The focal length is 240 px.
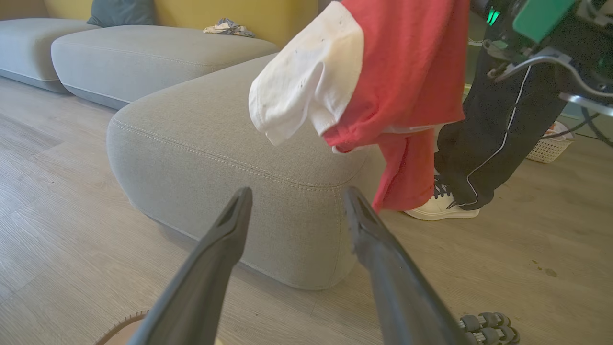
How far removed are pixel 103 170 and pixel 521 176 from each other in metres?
1.700

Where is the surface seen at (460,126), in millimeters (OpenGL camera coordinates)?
(455, 114, -673)

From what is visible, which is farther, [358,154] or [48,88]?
[48,88]

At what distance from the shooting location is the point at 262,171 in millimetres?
362

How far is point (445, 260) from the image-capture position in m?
0.654

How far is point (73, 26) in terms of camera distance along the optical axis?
1261mm

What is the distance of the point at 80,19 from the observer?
144.8cm

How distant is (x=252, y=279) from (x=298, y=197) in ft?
1.105

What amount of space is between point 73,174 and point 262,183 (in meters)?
0.883

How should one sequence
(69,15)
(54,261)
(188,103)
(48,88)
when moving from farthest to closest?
(69,15) > (48,88) > (54,261) > (188,103)

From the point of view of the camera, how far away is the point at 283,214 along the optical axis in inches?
14.10

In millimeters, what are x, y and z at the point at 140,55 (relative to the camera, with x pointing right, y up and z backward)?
(-644, 432, -898)

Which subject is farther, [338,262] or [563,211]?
[563,211]

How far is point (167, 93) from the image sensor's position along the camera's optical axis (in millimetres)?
514

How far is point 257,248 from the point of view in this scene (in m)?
0.420

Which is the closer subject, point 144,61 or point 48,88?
point 144,61

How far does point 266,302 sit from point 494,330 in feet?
1.389

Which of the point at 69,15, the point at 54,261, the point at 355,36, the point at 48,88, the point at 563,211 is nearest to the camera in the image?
the point at 355,36

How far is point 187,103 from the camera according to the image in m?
0.474

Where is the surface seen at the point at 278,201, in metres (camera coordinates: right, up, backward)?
(-0.039, -0.053, -0.356)

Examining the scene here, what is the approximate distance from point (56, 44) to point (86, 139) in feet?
1.853

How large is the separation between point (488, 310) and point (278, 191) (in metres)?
0.607

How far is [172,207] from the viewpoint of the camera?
472 mm
